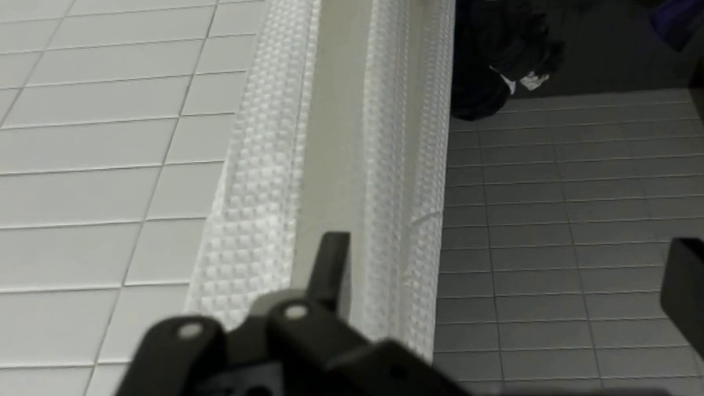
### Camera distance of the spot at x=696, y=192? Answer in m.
1.622

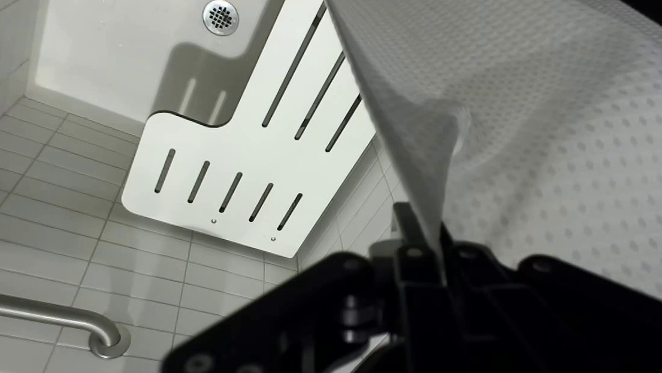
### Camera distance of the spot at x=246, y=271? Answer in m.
1.335

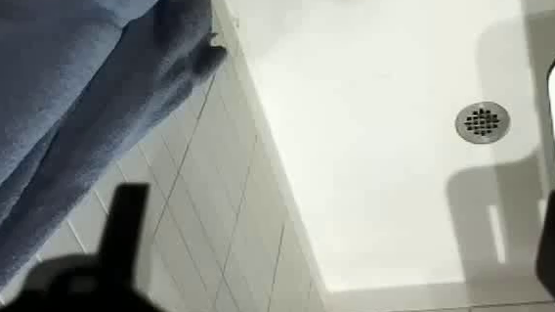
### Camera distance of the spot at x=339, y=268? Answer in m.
1.965

